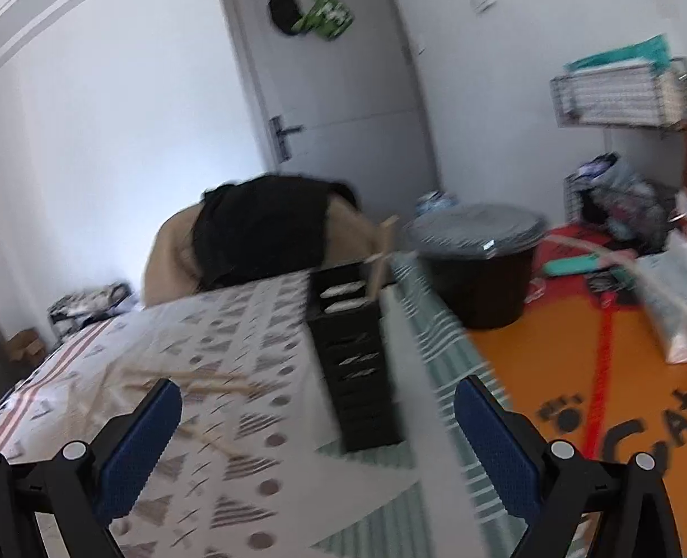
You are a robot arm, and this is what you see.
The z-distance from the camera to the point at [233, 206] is 0.67 meters.
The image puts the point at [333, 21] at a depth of 1.34 meters.
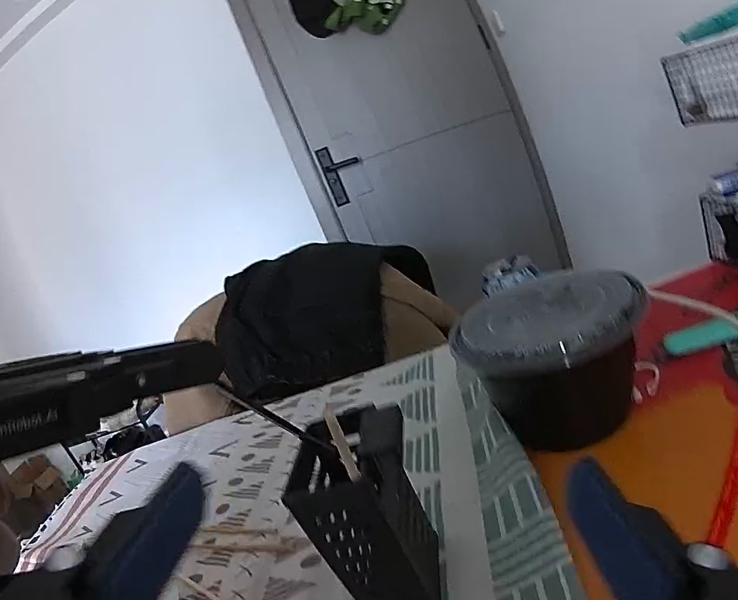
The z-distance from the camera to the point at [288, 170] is 1.74 meters.
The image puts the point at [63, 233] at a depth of 1.84 meters.
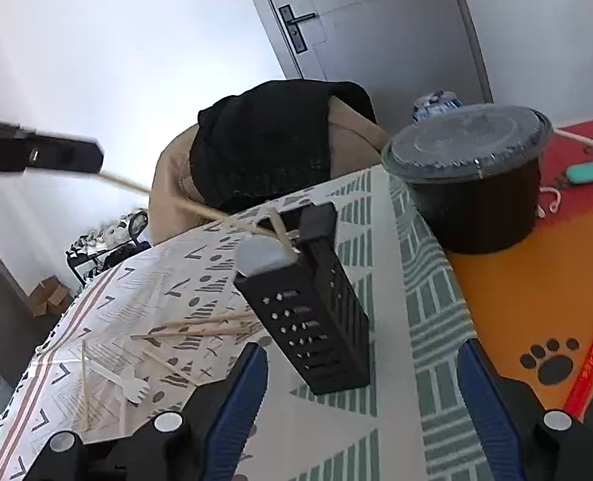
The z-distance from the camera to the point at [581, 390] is 0.19 meters.
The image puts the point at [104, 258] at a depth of 2.08 meters.
